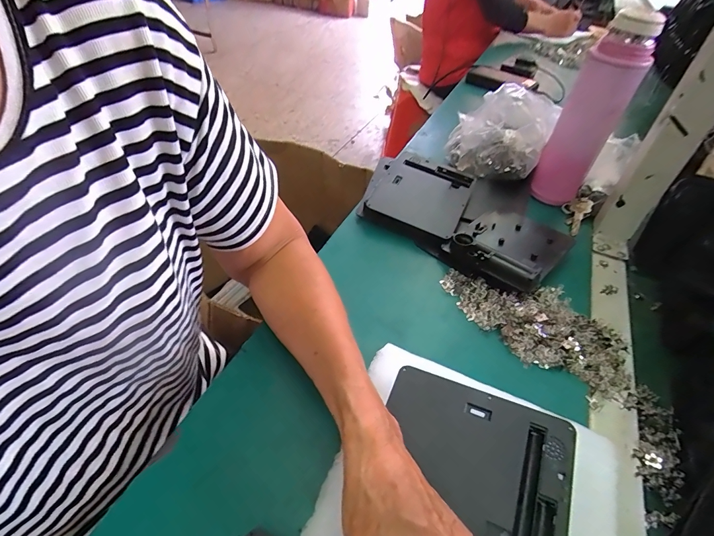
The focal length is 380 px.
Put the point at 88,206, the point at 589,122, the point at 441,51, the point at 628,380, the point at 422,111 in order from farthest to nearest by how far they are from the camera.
the point at 422,111 > the point at 441,51 > the point at 589,122 > the point at 628,380 > the point at 88,206

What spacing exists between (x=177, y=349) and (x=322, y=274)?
137 millimetres

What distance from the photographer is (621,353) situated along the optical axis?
1.228ft

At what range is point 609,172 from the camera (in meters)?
0.569

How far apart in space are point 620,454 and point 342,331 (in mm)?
246

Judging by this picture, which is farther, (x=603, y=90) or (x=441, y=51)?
(x=441, y=51)

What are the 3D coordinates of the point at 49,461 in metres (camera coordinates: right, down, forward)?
(-0.199, 0.125, 0.244)

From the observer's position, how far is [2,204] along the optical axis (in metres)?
0.162

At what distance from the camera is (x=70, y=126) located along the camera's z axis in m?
0.183

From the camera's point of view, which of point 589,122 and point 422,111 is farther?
point 422,111

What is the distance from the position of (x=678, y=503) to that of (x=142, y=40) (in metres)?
0.472

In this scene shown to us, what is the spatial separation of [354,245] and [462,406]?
0.784 ft

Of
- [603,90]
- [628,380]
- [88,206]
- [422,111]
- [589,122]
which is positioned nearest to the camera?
[88,206]

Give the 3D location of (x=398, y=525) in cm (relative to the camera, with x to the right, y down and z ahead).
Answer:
(2.2, 13.7, 20.0)

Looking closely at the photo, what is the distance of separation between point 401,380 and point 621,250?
1.206ft

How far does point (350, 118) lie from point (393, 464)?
95.88 inches

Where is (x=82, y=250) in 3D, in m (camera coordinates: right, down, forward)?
(-0.146, -0.009, 0.200)

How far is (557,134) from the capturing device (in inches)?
21.92

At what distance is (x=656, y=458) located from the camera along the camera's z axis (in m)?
0.305

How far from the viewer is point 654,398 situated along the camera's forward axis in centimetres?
34.7

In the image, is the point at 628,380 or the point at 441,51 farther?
the point at 441,51

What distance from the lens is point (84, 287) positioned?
0.208 metres

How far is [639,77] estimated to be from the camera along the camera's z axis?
439 millimetres
